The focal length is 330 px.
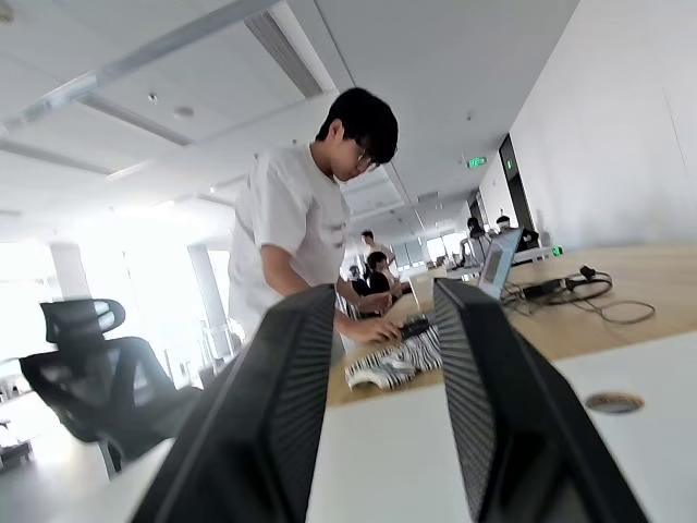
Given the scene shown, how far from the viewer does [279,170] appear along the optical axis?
36.18 inches

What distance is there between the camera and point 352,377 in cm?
64.3

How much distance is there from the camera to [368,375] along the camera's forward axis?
0.628 meters

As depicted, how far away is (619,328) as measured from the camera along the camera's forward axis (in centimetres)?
58.6

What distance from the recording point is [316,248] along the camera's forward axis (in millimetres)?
991

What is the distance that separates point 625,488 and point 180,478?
6.8 cm

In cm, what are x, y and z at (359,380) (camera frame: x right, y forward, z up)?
(-0.1, 63.7, -19.6)

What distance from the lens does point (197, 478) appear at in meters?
0.057

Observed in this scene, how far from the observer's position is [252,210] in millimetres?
930

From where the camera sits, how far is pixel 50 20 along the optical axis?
145.0 cm

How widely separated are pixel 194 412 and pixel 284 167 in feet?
3.074

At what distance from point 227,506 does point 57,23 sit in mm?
2328

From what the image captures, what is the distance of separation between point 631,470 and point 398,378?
37.4 cm

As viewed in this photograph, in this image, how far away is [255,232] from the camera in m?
0.892

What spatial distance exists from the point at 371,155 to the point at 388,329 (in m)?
0.509

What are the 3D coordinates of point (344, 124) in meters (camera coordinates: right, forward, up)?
(-0.047, 0.955, 0.448)

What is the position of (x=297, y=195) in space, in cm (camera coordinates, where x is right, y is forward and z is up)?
(-17.6, 92.0, 23.5)
